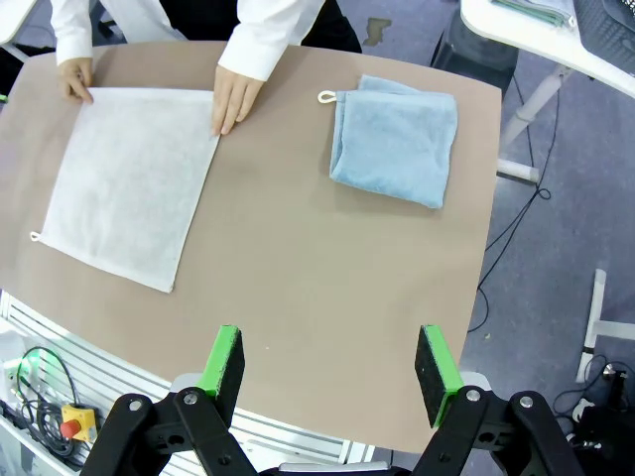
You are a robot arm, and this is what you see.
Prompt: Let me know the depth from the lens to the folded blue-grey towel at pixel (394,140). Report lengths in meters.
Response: 0.498 m.

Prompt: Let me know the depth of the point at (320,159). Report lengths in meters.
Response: 0.530 m.

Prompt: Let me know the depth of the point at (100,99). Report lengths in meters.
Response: 0.600 m.

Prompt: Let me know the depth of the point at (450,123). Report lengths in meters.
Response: 0.486 m.

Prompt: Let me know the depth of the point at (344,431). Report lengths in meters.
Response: 0.474 m.

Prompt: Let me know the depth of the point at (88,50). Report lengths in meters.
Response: 0.552 m.

